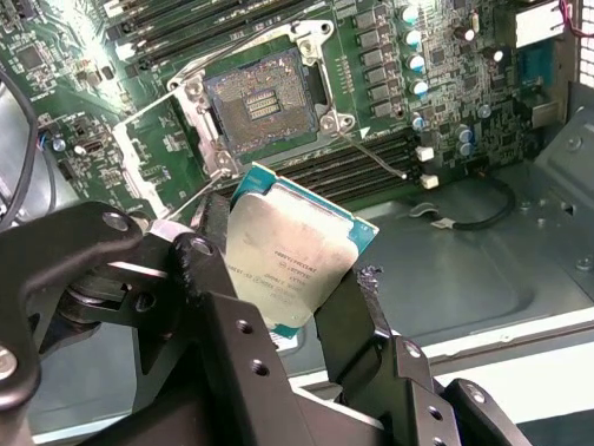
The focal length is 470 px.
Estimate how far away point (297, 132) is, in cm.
29.6
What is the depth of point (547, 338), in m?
0.198
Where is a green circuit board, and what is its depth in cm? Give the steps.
Location: (91, 61)
Edge pixels: (35, 108), (514, 108)
Apparent size = 514 − 35 = 479 px
Actual size ≈ 30.0 cm
Distance = focal length × actual size / apparent size = 470 × 30.0 / 479 = 29.4 cm
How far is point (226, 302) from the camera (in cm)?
9.3
